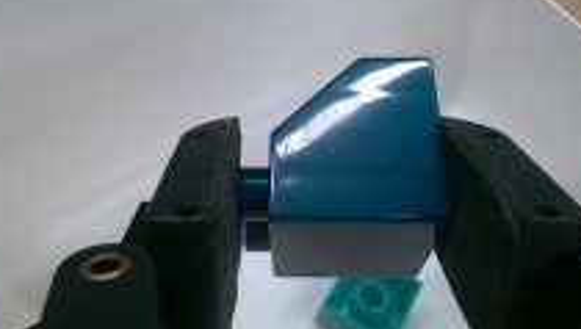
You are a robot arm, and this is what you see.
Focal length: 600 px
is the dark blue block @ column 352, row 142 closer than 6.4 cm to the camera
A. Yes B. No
B. No
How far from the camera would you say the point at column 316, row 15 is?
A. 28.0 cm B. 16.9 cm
A. 28.0 cm
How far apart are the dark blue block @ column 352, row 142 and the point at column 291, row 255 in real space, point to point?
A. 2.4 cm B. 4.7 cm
A. 2.4 cm
